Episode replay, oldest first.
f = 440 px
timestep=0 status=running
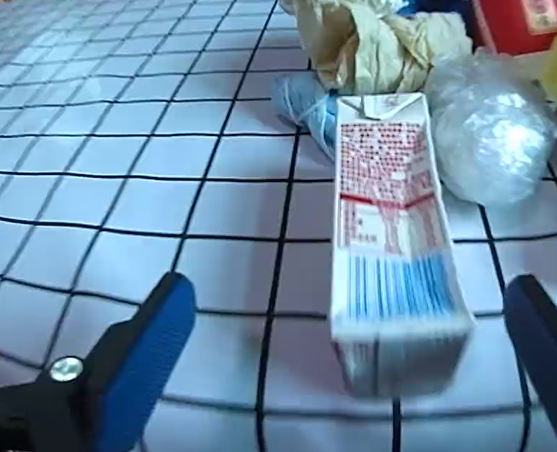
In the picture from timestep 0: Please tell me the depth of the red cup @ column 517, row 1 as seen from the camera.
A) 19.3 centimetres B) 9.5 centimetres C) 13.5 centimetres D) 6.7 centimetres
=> A
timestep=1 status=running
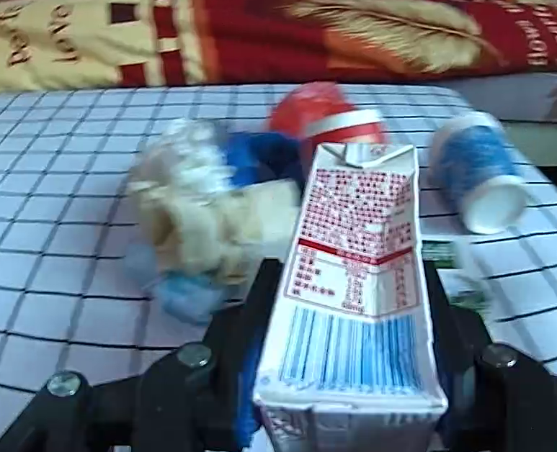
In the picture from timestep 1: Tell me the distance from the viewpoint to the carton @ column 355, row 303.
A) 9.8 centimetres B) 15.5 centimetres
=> A
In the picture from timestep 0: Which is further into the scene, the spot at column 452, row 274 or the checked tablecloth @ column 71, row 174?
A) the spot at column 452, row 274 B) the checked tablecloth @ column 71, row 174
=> B
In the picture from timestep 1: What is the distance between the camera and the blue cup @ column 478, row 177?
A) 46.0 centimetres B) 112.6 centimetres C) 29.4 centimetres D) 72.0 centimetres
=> C
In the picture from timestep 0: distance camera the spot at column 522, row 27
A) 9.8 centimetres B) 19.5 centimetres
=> B
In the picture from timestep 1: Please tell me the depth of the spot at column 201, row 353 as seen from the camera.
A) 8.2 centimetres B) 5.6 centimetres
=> A
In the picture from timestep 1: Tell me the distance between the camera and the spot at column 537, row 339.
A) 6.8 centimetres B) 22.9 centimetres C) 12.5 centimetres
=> B
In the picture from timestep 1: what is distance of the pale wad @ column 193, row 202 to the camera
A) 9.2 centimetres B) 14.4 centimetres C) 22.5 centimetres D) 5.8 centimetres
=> C
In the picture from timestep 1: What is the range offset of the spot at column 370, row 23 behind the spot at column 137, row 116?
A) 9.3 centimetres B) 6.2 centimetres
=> A
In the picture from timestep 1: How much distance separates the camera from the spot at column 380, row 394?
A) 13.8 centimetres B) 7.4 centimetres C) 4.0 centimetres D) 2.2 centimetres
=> B
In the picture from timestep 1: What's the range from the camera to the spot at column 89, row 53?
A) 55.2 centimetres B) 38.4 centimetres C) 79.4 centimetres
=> A
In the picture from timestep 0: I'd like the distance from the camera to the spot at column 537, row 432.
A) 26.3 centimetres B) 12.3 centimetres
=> B
